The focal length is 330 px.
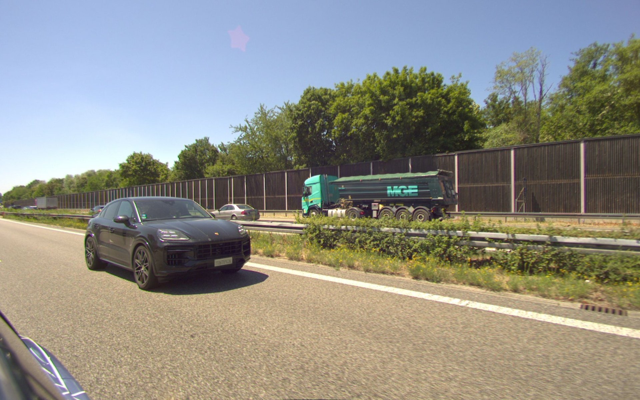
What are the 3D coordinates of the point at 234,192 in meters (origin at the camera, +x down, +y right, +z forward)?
(-0.88, -11.33, 46.89)

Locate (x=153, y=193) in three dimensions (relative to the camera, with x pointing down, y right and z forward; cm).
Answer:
(-95, -3035, 6249)

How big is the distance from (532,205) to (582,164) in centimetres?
377

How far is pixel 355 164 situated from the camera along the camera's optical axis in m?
33.2

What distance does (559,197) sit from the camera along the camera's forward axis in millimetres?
22483

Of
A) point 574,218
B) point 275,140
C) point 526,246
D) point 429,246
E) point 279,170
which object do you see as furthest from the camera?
point 279,170

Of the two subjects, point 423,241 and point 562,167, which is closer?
point 423,241

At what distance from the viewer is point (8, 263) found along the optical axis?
8.69 m

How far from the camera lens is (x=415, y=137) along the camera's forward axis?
98.9 feet

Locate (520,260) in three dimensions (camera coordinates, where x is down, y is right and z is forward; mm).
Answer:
(1163, 3975, 6423)

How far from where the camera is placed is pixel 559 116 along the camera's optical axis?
90.5 ft

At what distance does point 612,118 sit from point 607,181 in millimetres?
4999

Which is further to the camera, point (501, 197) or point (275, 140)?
point (275, 140)

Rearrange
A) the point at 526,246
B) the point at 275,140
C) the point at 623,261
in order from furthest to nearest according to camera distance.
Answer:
the point at 275,140, the point at 526,246, the point at 623,261

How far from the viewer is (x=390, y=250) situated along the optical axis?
821cm

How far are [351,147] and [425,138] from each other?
303 inches

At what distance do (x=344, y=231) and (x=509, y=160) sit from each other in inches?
812

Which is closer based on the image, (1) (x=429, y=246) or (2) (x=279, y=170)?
(1) (x=429, y=246)

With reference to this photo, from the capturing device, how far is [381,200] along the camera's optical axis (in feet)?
73.4

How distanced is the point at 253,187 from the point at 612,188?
35497 mm

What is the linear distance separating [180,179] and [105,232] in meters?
52.4

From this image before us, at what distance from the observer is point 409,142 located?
1205 inches

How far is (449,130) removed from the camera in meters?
28.7
